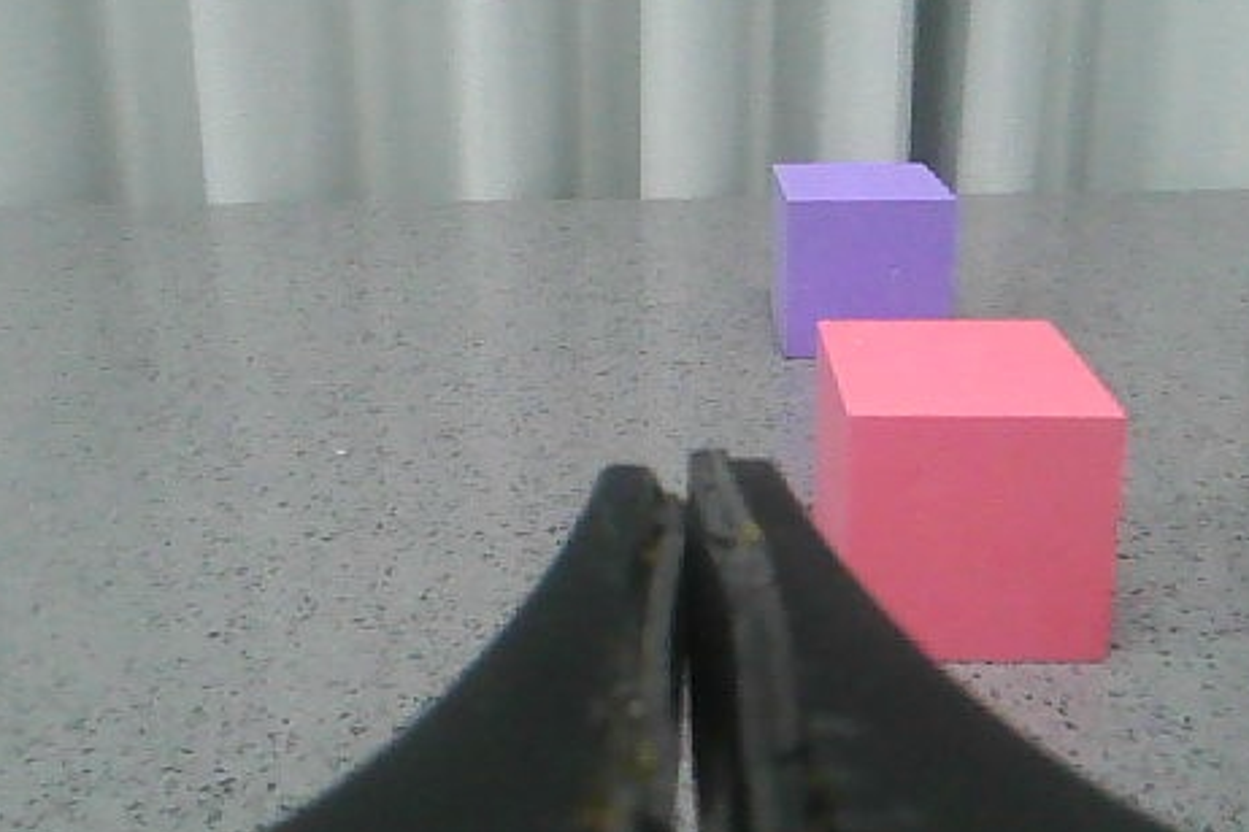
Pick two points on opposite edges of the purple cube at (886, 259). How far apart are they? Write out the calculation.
Real size ≈ 6.5 cm
Edges: (774, 259), (952, 259)
Size in pixels = 952 − 774 = 178 px
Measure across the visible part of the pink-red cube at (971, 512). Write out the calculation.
Real size ≈ 8.1 cm
Edges: (971, 322), (971, 657)
Size in pixels = 657 − 322 = 335 px
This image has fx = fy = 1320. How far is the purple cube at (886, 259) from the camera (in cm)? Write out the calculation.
Depth = focal length × real size ÷ size in pixels = 1320 × 6.5 ÷ 178 = 48.2 cm
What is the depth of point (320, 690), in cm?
29.4
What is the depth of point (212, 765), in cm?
27.0
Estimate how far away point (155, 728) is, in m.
0.28
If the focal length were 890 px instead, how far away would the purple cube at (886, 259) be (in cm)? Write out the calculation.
Depth = focal length × real size ÷ size in pixels = 890 × 6.5 ÷ 178 = 32.5 cm
